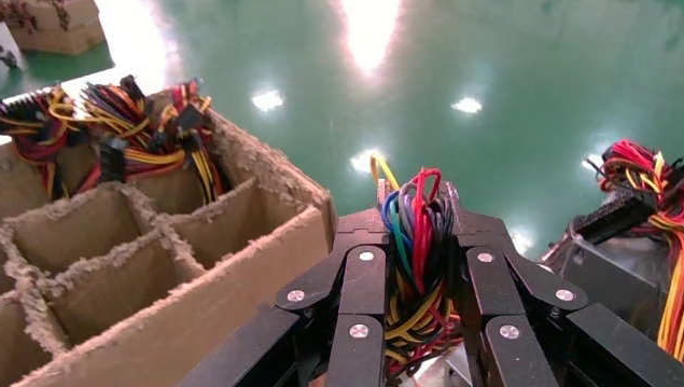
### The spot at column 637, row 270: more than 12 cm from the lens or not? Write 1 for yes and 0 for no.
1

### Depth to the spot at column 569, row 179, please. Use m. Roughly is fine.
Estimated at 1.99 m.

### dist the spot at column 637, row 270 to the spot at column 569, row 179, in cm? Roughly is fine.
About 190 cm.

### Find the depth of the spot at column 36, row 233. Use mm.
That's 402 mm.

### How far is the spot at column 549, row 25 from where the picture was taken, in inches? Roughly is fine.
Close to 127 in.

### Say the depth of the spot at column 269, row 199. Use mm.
The spot at column 269, row 199 sits about 423 mm away.

